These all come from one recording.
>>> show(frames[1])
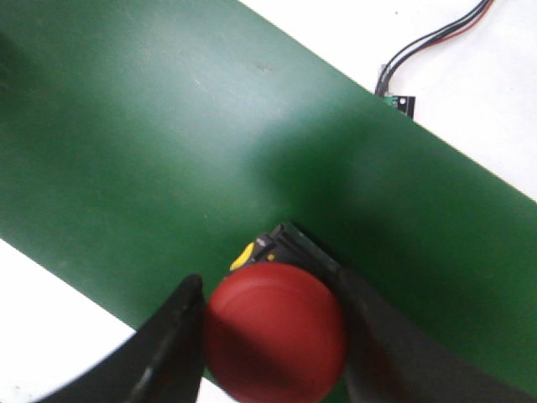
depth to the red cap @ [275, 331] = 0.096 m
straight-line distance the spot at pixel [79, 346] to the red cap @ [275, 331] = 0.229 m
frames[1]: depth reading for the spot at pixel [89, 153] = 0.189 m
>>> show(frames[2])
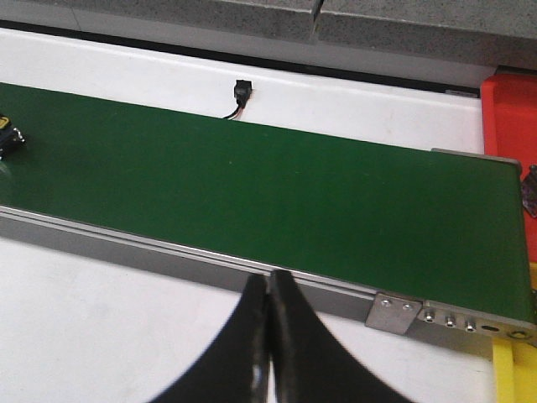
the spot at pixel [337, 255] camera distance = 0.327 m
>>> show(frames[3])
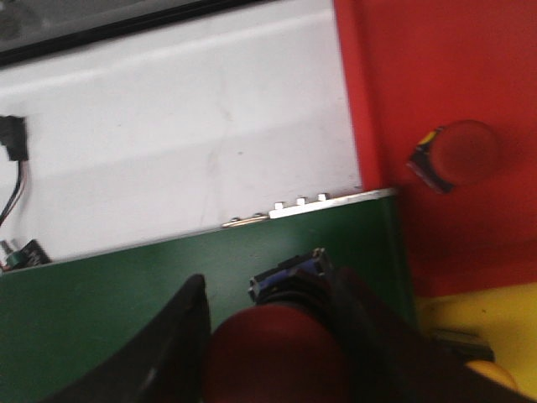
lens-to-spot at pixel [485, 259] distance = 0.284 m
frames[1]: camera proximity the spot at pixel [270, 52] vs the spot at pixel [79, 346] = the spot at pixel [270, 52]
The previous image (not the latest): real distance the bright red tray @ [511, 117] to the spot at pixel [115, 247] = 0.473 m
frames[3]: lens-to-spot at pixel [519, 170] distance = 0.299 m
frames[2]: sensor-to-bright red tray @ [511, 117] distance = 0.503 m
